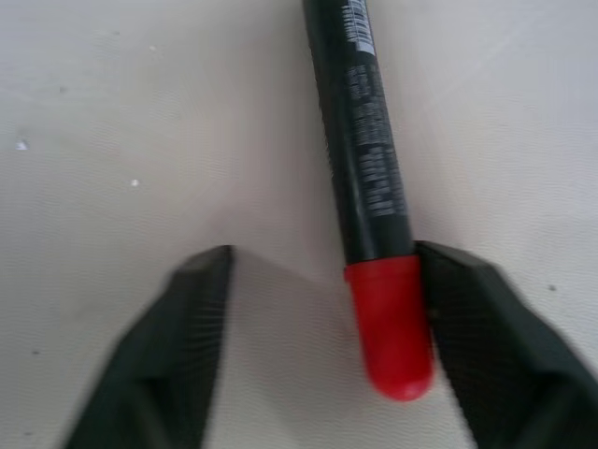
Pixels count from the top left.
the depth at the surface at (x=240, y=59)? about 0.106 metres
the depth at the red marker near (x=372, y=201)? about 0.088 metres
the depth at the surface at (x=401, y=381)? about 0.084 metres
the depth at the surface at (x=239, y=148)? about 0.103 metres
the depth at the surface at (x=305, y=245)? about 0.101 metres
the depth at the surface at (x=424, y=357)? about 0.086 metres
